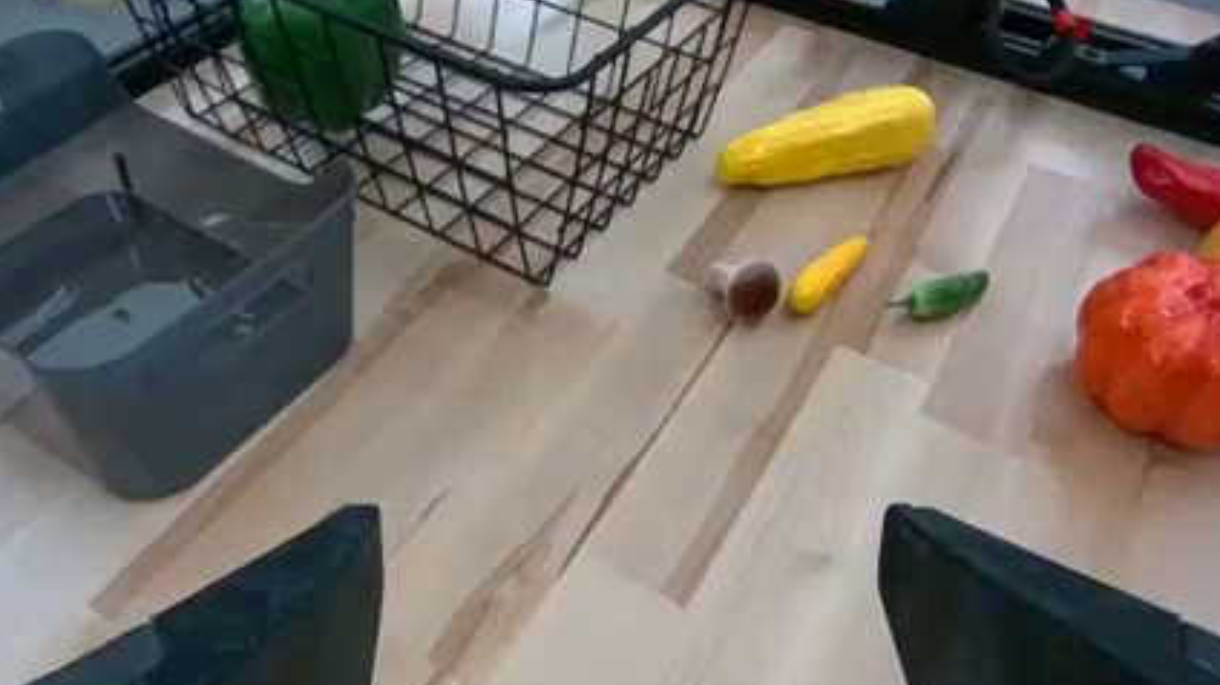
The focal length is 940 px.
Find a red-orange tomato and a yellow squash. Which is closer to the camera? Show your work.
Red-orange tomato: at (1192, 361), depth ≈ 35.4 cm
Yellow squash: at (867, 130), depth ≈ 48.2 cm
Comparison: 35.4 < 48.2
Closer to the camera: red-orange tomato
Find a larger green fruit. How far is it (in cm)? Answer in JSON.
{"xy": [323, 67], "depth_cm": 44.5}
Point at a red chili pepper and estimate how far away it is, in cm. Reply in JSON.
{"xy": [1198, 188], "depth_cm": 46.8}
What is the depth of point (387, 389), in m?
0.390
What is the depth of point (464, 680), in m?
0.307
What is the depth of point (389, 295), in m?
0.428
